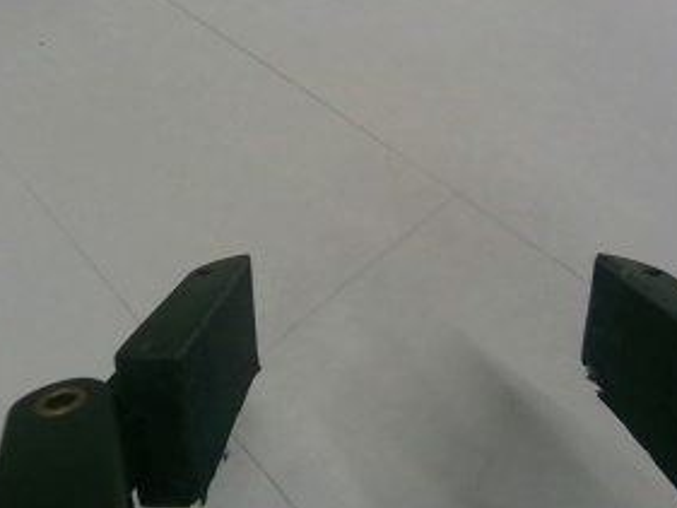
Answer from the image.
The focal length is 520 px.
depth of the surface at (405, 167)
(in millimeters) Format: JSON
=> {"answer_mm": 167}
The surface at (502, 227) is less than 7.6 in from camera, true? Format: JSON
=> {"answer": true}
